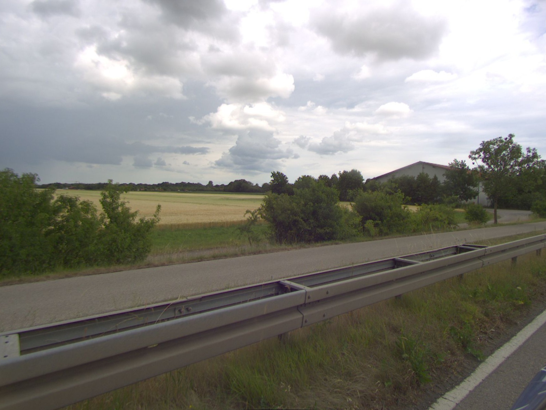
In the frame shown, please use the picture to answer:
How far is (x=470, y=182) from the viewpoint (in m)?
62.9

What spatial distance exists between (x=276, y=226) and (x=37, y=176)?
761 centimetres

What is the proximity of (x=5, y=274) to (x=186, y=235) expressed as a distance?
1330cm

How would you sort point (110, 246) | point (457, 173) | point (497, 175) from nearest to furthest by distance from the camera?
point (110, 246)
point (497, 175)
point (457, 173)

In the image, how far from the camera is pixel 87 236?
7.76 m

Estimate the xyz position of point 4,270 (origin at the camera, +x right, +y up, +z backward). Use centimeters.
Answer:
(-525, -123, -677)

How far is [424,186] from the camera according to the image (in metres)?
65.5

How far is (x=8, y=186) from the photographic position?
23.9ft

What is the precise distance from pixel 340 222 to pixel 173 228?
12769 mm

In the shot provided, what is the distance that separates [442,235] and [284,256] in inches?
370

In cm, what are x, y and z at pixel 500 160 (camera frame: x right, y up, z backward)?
(1672, 315, -2448)

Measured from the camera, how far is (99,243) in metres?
7.73

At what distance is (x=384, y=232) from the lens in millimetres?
15332

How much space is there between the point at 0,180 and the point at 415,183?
6813cm

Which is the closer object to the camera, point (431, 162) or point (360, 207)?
point (360, 207)

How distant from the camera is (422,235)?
1473cm

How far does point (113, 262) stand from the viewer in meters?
8.12

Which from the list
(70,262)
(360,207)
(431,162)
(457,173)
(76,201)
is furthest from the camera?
(431,162)

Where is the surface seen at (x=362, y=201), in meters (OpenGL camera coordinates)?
(4.27, 0.16, -15.96)

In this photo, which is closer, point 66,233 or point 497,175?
point 66,233

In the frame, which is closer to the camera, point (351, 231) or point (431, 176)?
point (351, 231)

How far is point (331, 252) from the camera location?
9.69 metres

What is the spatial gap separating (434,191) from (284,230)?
198ft
